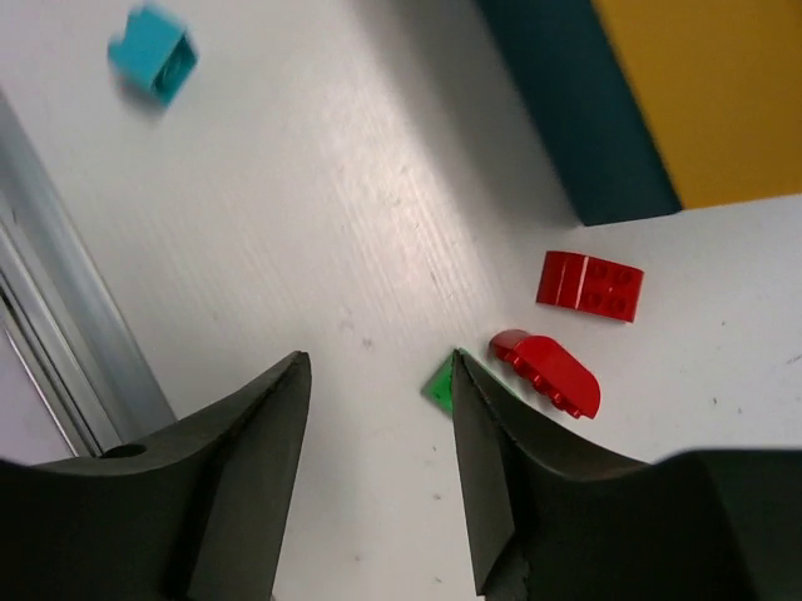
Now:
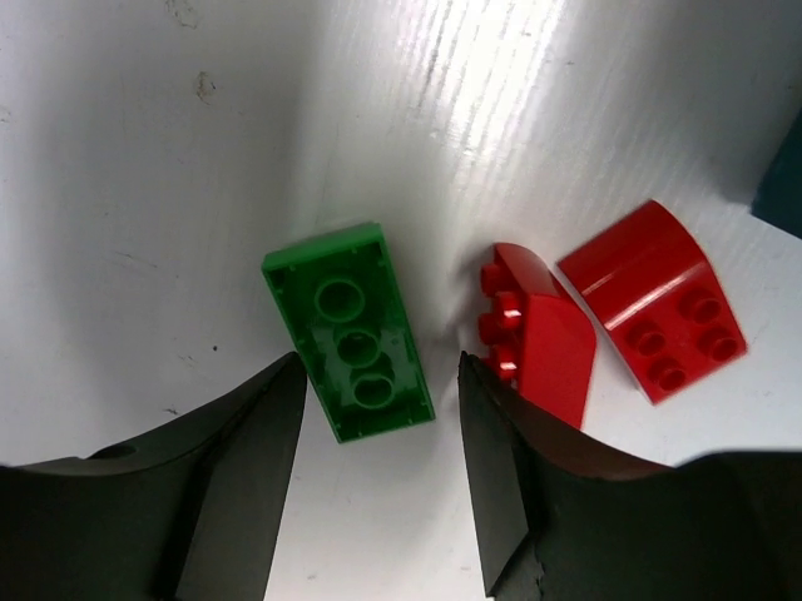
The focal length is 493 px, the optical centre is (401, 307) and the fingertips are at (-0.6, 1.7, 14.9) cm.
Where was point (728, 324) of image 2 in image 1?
[618, 267]
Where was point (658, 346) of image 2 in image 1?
[600, 298]
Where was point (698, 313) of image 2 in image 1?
[603, 273]
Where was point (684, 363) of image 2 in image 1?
[620, 294]
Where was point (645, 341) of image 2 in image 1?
[592, 300]
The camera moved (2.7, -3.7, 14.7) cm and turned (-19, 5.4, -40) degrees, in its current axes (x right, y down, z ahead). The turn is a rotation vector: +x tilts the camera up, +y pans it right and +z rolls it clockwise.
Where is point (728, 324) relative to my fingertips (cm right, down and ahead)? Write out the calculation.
Same point in image 1: (618, 267)
Lens distortion: small
Corrected for the turn = (618, 267) rotated by (19, -5.4, 40) degrees = (603, 249)
Parallax in x = 603 - 728 = -125 px
Pixels from centre = 603 - 401 = 202 px
Depth = (focal length * move right - pixels from centre * move ahead) / parallax = (493 * 2.7 - 202 * 14.7) / (-125) = (1331.1 - 2969.4) / (-125) = -1638.3 / (-125) = 13.1 cm
Right of the camera = (x - centre x) * depth / focal length = (728 - 401) * 13.1 / 493 = 8.7 cm
Down from the camera = (y - centre y) * depth / focal length = (324 - 307) * 13.1 / 493 = 0.5 cm
From the fingertips = (right, down, depth) - fingertips = (8.7, 0.5, 13.1) - (-0.6, 1.7, 14.9) = (9.3, -1.2, -1.8) cm
Between the fingers? no
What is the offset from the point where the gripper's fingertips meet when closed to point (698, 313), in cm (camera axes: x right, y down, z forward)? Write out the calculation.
Same point in image 1: (603, 273)
Lens distortion: small
Corrected for the turn = (603, 273) rotated by (19, -5.4, 40) degrees = (589, 244)
Parallax in x = 589 - 698 = -109 px
Pixels from centre = 589 - 401 = 188 px
Depth = (focal length * move right - pixels from centre * move ahead) / parallax = (493 * 2.7 - 188 * 14.7) / (-109) = (1331.1 - 2763.6) / (-109) = -1432.5 / (-109) = 13.1 cm
Right of the camera = (x - centre x) * depth / focal length = (698 - 401) * 13.1 / 493 = 7.9 cm
Down from the camera = (y - centre y) * depth / focal length = (313 - 307) * 13.1 / 493 = 0.2 cm
From the fingertips = (right, down, depth) - fingertips = (7.9, 0.2, 13.1) - (-0.6, 1.7, 14.9) = (8.5, -1.5, -1.8) cm
Between the fingers? no
